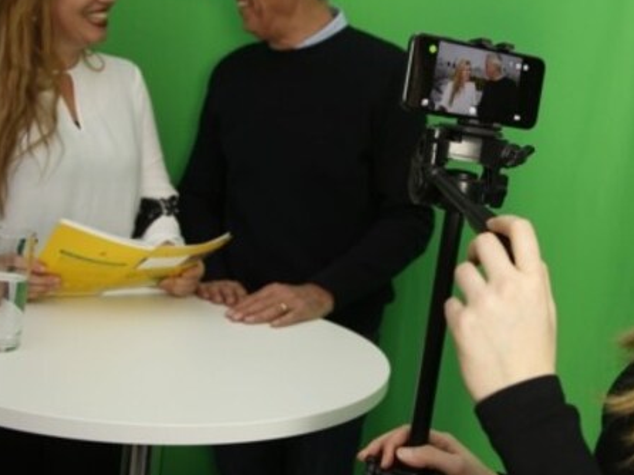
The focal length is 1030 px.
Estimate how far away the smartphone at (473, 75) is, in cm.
123.6
